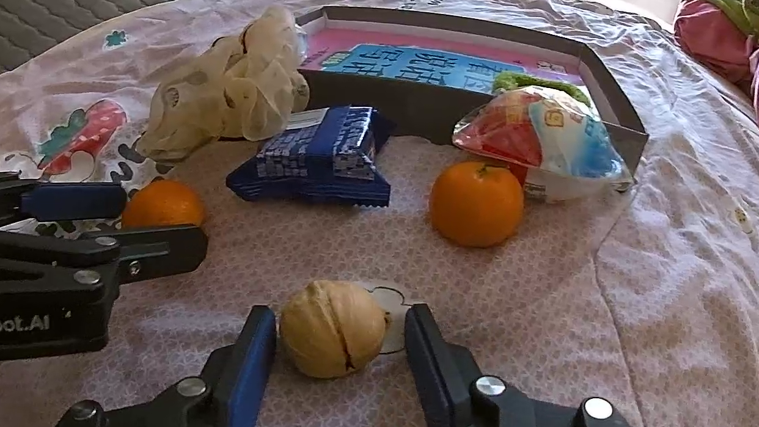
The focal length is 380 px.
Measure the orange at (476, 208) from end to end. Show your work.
True span ≈ 3.4 cm
Edges: (476, 161), (476, 247)
Apparent span = 247 - 161 = 86 px
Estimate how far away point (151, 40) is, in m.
0.42
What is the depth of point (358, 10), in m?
0.39
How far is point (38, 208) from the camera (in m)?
0.13
